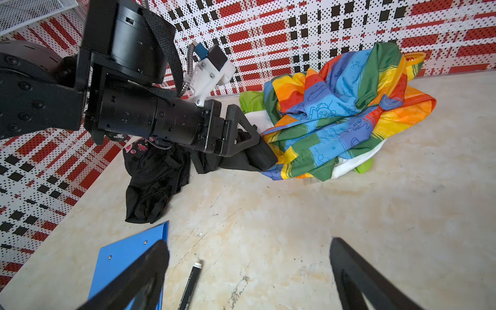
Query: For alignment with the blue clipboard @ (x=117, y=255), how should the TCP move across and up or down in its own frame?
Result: Shift 0.285 meters to the left and 0.270 meters down.
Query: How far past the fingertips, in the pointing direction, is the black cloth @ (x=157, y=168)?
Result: 0.310 meters ahead.
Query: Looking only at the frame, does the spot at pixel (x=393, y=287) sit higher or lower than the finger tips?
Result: The spot at pixel (x=393, y=287) is lower in the frame.
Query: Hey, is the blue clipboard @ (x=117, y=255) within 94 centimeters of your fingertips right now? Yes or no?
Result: yes
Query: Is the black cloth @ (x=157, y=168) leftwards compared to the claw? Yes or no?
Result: yes
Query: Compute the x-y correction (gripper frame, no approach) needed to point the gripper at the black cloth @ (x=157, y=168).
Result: The in-plane displacement from the gripper axis to the black cloth @ (x=157, y=168) amounts to 0.229 meters to the left and 0.144 meters down.
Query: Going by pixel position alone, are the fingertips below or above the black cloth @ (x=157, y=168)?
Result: The fingertips appear below the black cloth @ (x=157, y=168) in the image.
